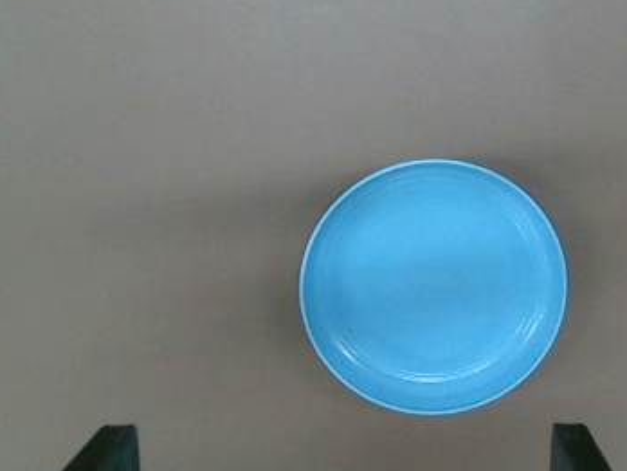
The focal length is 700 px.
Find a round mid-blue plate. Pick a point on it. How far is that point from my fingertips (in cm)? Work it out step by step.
Where the fingertips would meet: at (347, 440), depth ≈ 16.4 cm
Round mid-blue plate: at (435, 266), depth ≈ 53.2 cm
Ahead = object depth - fingertip depth = 53.2 - 16.4 = 36.8 cm
Right of the fingertips ≈ 4.4 cm
Down from the fingertips ≈ 0.6 cm
Distance = √(ahead² + right² + down²) = √(36.8² + 4.4² + 0.6²) = 37.1 cm
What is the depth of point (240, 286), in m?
0.54
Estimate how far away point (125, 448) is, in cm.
14.5
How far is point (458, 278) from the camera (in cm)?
53.3
